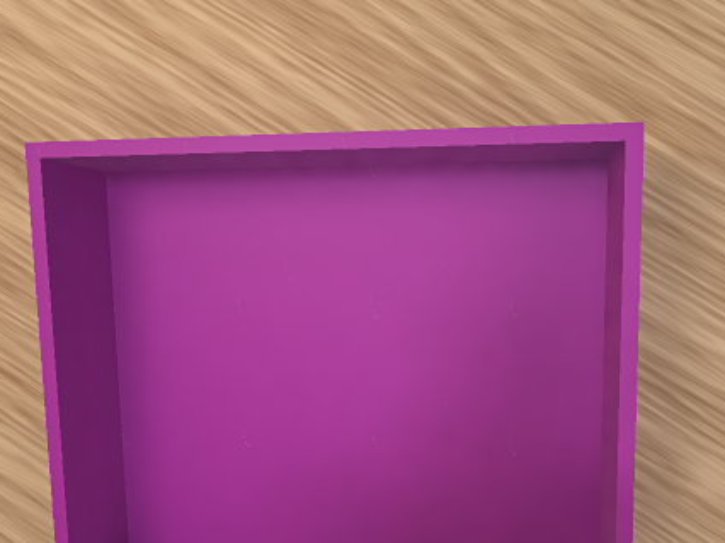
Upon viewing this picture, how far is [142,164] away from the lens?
274 mm

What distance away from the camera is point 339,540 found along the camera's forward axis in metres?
0.275

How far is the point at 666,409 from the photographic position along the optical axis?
24.2cm

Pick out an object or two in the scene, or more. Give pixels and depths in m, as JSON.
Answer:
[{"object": "tray", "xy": [348, 378], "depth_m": 0.273}]

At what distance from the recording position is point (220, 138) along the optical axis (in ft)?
0.796

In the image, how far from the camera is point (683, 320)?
0.240 meters

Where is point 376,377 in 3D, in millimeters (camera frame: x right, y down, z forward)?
(7, 48, 270)

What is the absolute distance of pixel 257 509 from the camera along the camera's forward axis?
285 millimetres

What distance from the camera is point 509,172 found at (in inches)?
9.99

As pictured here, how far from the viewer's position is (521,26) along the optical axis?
0.255 metres
